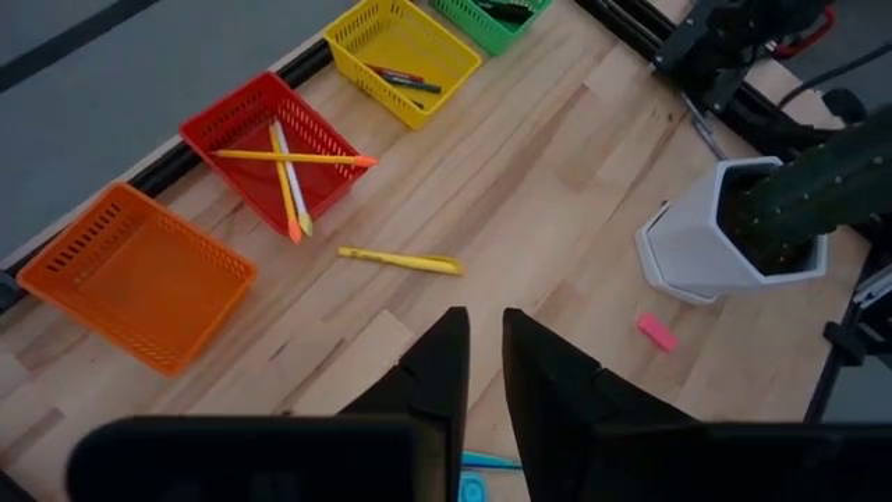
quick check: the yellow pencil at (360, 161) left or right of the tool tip For alignment with the yellow pencil at (360, 161), the direction of travel is left.
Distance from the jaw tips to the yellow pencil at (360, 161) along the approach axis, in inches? Looking down the gripper's axis, the fingertips are behind the yellow pencil at (360, 161) by 13.9 inches.
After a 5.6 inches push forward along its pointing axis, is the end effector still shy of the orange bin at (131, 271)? Yep.
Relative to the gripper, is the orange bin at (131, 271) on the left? Yep.
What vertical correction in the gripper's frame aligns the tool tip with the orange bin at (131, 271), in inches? In the end effector's frame, the vertical correction needed to align with the orange bin at (131, 271) is 4.2 inches down.
